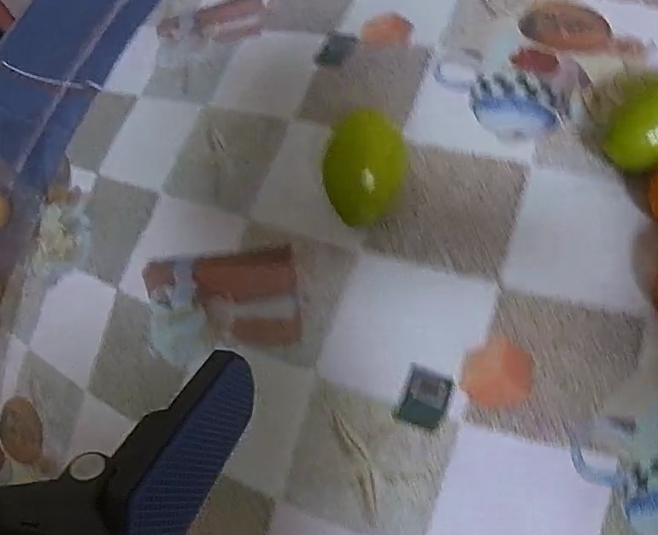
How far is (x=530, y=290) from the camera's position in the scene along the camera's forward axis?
21.3 centimetres

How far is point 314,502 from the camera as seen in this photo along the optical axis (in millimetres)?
216

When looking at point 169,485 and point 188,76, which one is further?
point 188,76

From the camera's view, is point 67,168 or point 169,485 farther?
point 67,168

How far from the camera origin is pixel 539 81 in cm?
24.2

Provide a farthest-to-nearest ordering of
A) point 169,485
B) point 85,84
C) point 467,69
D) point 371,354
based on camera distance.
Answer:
point 85,84 → point 467,69 → point 371,354 → point 169,485

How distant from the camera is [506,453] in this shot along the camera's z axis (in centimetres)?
19.4

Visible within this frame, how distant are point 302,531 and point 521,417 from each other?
108 millimetres

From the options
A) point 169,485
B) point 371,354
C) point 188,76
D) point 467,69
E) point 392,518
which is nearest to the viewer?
point 169,485

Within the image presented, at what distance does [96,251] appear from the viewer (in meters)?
0.30

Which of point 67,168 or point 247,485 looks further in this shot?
point 67,168

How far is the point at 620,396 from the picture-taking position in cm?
18.5

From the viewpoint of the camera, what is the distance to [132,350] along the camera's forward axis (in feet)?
0.90

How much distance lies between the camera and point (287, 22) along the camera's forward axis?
315mm

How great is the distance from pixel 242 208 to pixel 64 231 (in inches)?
5.61

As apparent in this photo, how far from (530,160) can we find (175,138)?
21.1 centimetres

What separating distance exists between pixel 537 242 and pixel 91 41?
39.5 centimetres

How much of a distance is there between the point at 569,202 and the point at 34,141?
392 mm

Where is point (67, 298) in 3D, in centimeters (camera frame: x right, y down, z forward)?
(-16.7, 2.4, 30.3)

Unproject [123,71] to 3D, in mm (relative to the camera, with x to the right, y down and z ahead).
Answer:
(-163, -138, 358)

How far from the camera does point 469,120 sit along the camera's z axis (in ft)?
0.82

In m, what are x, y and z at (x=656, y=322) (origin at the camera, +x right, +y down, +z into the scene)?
(0.135, 0.027, 0.188)

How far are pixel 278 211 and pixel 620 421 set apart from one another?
0.19 meters
